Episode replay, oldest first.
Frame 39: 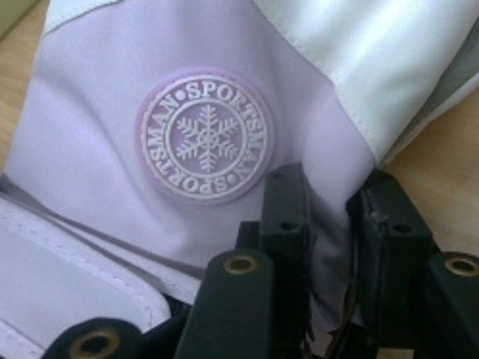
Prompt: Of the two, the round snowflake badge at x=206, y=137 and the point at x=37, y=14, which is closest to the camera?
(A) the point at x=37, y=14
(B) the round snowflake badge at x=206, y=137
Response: (B)

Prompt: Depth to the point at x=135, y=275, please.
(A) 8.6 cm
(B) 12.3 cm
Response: (A)

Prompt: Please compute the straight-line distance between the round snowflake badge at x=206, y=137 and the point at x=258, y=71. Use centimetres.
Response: 1.8 cm

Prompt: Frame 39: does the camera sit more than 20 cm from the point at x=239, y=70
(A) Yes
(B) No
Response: (B)

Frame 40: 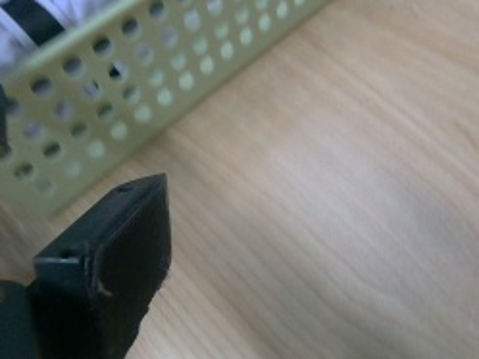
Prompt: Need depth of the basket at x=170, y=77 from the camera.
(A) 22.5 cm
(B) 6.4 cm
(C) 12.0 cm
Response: (A)

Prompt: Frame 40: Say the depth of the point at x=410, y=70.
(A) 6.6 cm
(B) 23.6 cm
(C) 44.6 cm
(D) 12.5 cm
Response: (B)

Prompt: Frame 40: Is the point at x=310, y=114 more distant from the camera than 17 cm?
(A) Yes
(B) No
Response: (A)

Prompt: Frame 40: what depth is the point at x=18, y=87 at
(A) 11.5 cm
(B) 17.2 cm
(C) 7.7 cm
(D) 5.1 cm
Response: (B)

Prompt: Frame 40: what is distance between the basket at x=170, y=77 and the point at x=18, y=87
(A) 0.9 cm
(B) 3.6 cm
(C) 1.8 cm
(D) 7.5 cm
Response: (D)

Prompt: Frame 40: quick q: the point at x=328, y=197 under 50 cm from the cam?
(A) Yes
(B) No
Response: (A)

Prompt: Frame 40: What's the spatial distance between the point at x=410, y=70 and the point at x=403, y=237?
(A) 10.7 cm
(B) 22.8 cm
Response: (A)

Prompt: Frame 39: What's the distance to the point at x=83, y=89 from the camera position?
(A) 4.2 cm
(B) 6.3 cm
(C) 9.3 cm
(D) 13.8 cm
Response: (C)

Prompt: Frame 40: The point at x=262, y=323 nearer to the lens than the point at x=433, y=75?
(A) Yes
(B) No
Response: (A)

